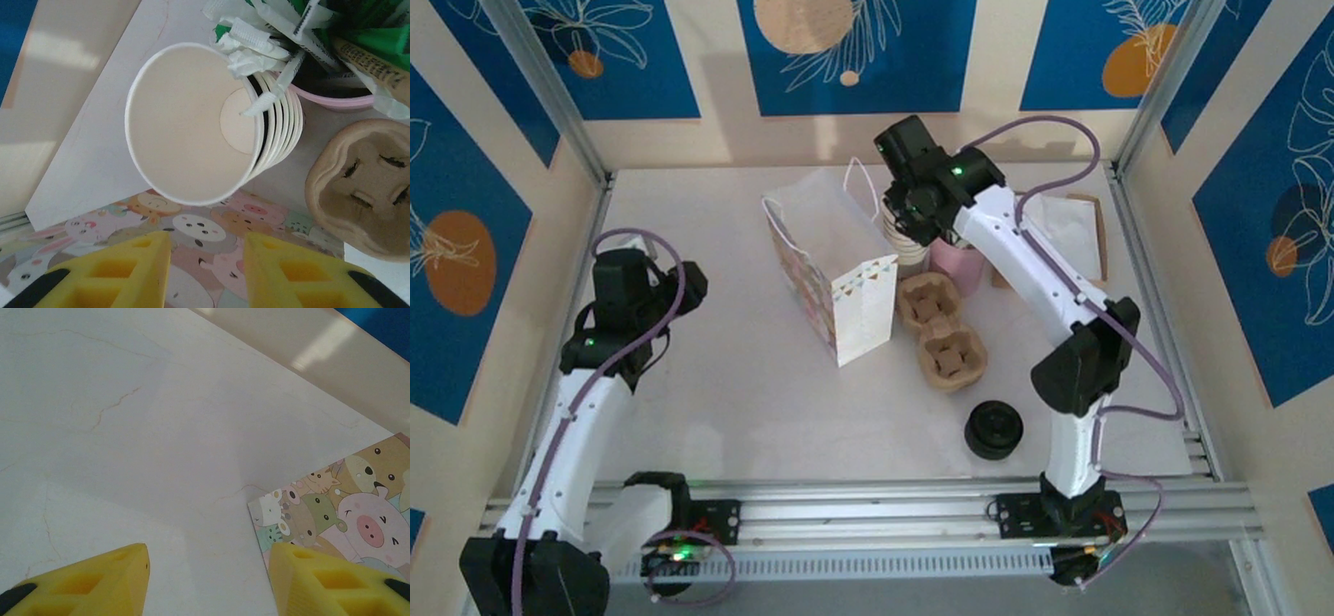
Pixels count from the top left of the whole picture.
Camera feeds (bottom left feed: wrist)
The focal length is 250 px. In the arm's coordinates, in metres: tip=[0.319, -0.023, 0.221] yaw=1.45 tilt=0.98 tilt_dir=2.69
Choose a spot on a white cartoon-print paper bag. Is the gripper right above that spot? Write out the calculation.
White cartoon-print paper bag: at (345, 500)
Spot straight below the gripper: (124, 574)
Gap right in the image: about 0.160 m
Gap up in the image: about 0.057 m
Image right, in the arm's axes = (cos(yaw), sin(yaw)) = (cos(1.45), sin(1.45)) = (0.121, 0.993)
Image up, in the arm's axes = (-sin(yaw), cos(yaw)) = (-0.993, 0.121)
Move = gap right * image right + gap up * image up = 0.160 * (0.121, 0.993) + 0.057 * (-0.993, 0.121) = (-0.037, 0.166) m
New position = tip + move = (0.319, -0.023) + (-0.037, 0.166) = (0.282, 0.143) m
Distance to move = sqrt((-0.037)^2 + 0.166^2) = 0.170 m
Lined up (within 0.02 m)? 0.170 >= 0.02, so no
